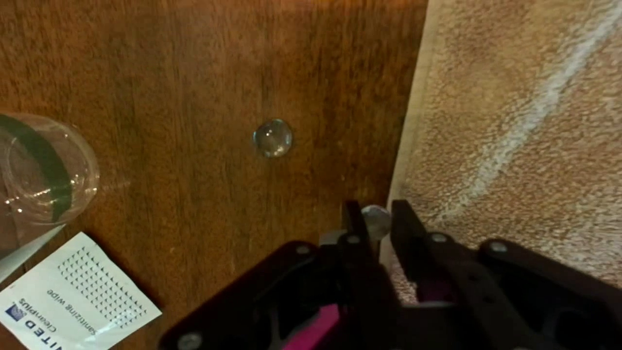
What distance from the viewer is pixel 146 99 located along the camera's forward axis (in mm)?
176

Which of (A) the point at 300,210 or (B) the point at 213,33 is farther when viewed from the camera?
(A) the point at 300,210

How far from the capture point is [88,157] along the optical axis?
0.579 feet

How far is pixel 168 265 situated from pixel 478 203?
172 mm

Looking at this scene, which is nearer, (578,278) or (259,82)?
(578,278)

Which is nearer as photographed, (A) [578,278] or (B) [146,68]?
(A) [578,278]

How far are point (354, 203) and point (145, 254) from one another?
0.403 feet

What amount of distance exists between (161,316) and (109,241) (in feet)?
0.176

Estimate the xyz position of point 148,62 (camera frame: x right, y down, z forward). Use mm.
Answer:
(-79, -55, 171)

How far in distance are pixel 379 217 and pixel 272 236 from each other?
0.060 m

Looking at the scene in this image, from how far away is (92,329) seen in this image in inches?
8.27

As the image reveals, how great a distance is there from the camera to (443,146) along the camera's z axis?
0.581 feet

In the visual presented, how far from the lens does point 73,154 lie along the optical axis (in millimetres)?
164

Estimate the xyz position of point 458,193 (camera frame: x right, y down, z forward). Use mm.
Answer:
(74, 8, 183)

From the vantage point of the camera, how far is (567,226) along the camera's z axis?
187 millimetres

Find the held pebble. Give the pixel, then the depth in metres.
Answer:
(377, 222), 0.176 metres

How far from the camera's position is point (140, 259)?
0.656 ft

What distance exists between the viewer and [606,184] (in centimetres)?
18.1
